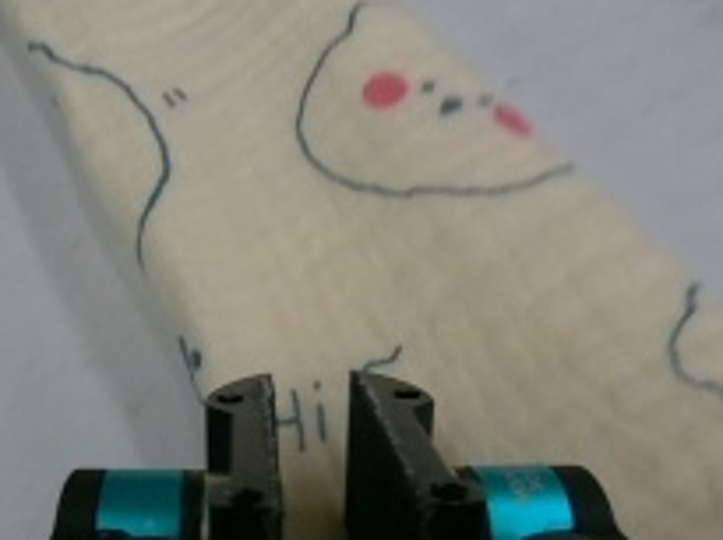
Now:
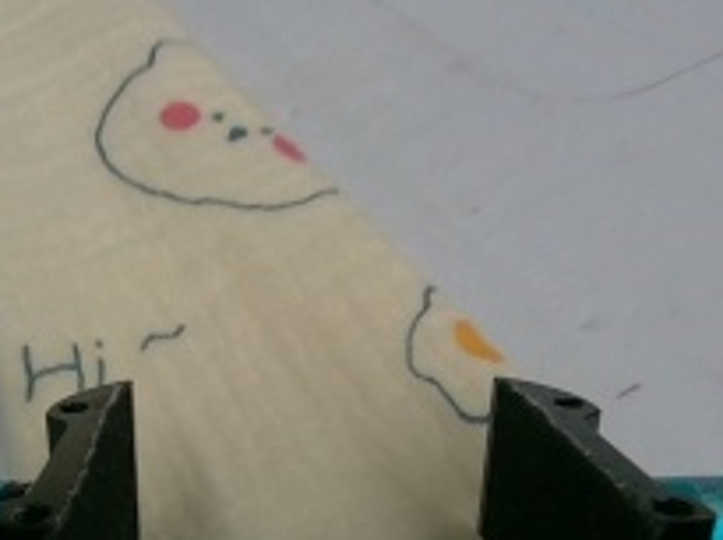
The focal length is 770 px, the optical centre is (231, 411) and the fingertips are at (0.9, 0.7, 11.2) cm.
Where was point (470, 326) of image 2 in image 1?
out of view
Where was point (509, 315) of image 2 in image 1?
out of view
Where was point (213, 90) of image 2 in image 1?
[420, 54]
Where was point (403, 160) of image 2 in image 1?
[649, 136]
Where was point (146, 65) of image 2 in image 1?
[344, 33]
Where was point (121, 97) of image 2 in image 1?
[319, 74]
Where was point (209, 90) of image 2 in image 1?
[416, 55]
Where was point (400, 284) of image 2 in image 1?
[655, 280]
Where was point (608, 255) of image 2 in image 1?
out of view
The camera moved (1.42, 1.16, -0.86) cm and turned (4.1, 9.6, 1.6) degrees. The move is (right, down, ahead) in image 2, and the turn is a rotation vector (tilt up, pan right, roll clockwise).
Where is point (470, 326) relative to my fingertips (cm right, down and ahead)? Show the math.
Match in image 1: out of view, so can't triangulate
Depth by eye ≈ 12.1 cm
Right of the camera = (x - centre x) × depth / focal length = (470 - 231) × 12.1 / 770 = 3.8 cm
Down from the camera = (y - centre y) × depth / focal length = (326 - 411) × 12.1 / 770 = -1.3 cm
From the fingertips = (right, down, depth) - fingertips = (3.8, -1.3, 12.1) - (0.9, 0.7, 11.2) = (2.9, -2.0, 0.9) cm
Between the fingers? maybe
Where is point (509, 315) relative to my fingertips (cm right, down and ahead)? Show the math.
Match in image 1: out of view, so can't triangulate
Depth by eye ≈ 13.9 cm
Right of the camera = (x - centre x) × depth / focal length = (509 - 231) × 13.9 / 770 = 5.0 cm
Down from the camera = (y - centre y) × depth / focal length = (315 - 411) × 13.9 / 770 = -1.7 cm
From the fingertips = (right, down, depth) - fingertips = (5.0, -1.7, 13.9) - (0.9, 0.7, 11.2) = (4.1, -2.4, 2.7) cm
Between the fingers? no
